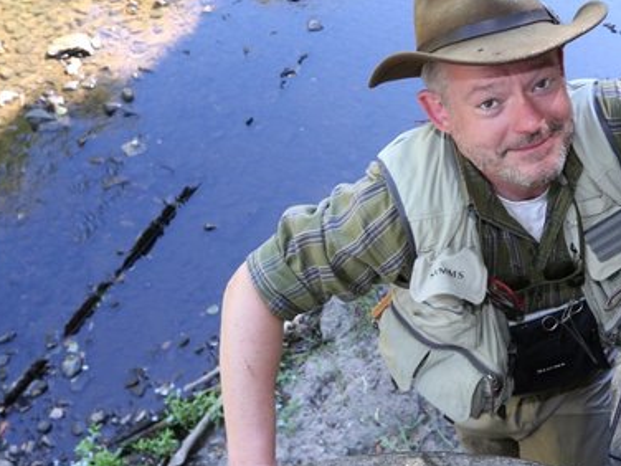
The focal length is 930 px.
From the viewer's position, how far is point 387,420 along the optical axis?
3992 millimetres

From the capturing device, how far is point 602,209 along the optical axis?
2191 mm

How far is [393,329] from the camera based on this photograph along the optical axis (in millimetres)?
2499

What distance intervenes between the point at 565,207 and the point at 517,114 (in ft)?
1.04

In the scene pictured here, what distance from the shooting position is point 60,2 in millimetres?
6569

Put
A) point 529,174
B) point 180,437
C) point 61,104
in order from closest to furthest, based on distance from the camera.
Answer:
point 529,174
point 180,437
point 61,104

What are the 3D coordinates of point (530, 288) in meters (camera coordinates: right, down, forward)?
(0.58, 0.15, 2.41)

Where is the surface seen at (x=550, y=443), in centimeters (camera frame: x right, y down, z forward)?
(78, 69, 300)

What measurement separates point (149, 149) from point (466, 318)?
3.70 meters

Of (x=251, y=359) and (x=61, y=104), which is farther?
(x=61, y=104)

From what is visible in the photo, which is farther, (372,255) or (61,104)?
(61,104)

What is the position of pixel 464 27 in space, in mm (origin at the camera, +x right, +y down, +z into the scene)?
(360, -482, 2121)

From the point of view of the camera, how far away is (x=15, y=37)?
6.34 metres

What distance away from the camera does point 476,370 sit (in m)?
2.39

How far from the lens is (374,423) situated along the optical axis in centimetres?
400

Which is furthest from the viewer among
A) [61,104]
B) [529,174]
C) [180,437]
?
[61,104]

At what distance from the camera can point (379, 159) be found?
2.30 metres

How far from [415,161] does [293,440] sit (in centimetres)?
217

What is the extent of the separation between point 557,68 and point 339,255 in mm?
685

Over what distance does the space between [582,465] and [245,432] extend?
4.27ft

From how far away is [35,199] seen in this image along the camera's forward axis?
5.50m

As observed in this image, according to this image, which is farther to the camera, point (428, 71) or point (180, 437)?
point (180, 437)

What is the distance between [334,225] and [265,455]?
573 mm
